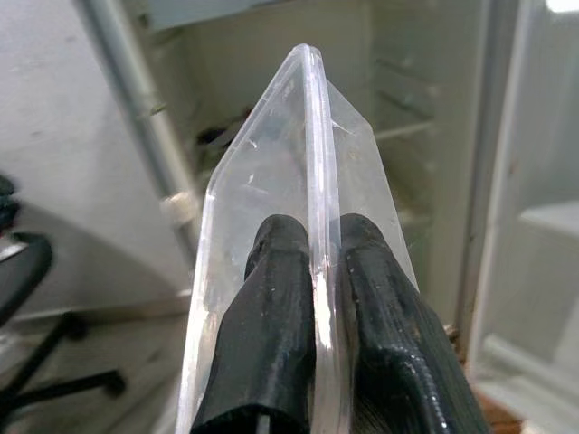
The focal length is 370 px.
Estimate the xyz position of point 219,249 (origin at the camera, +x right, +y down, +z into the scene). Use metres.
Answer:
(-0.034, 0.018, 0.175)

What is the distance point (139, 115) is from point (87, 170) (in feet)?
2.02

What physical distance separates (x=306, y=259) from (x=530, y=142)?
392mm

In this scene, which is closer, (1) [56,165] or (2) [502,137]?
(2) [502,137]

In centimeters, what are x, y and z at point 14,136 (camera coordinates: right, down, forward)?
(-67.2, -18.6, 88.0)

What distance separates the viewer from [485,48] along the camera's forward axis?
432 millimetres

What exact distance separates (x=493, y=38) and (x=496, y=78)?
0.149 ft

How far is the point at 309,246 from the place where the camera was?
8.0cm

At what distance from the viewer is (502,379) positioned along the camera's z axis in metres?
0.55

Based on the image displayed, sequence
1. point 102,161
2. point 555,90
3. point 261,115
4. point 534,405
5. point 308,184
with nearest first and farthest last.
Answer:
point 308,184, point 261,115, point 555,90, point 534,405, point 102,161

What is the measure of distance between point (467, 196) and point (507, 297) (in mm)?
150

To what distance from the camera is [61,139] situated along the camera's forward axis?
2.906ft

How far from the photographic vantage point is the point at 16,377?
0.97m

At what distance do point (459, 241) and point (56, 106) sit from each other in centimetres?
91.3

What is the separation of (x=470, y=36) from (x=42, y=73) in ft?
2.87

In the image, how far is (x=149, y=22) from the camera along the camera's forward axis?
447 mm

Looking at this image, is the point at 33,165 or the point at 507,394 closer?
the point at 507,394

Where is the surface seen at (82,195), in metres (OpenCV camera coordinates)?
(-0.552, -0.044, 0.963)

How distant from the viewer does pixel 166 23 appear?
448 mm

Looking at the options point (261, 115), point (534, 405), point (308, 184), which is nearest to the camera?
point (308, 184)

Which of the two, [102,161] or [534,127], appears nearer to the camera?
[534,127]

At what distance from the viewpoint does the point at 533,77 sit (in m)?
0.34

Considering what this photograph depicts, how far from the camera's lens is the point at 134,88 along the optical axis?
40.4 cm
